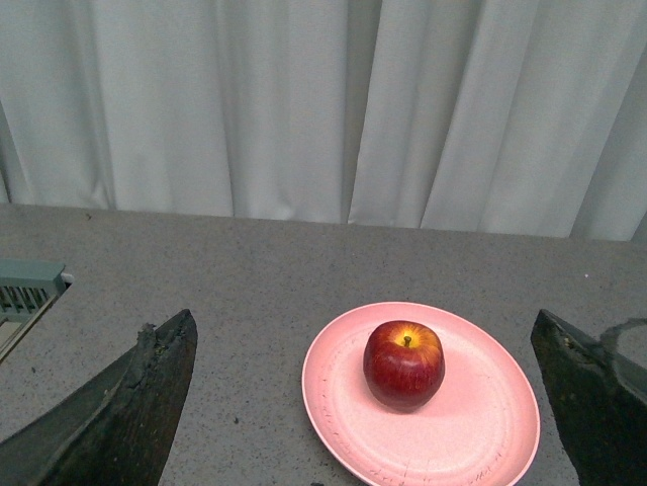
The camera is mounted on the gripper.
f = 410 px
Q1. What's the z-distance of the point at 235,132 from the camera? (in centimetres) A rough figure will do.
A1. 64 centimetres

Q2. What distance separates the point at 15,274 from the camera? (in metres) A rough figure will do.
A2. 0.54 metres

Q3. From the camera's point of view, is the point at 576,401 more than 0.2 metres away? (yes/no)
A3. no

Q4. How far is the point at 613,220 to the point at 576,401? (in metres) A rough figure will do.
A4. 0.77 metres

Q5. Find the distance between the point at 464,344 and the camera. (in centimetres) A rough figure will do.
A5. 46 centimetres

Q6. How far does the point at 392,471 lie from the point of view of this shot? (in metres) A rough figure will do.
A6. 0.34 metres

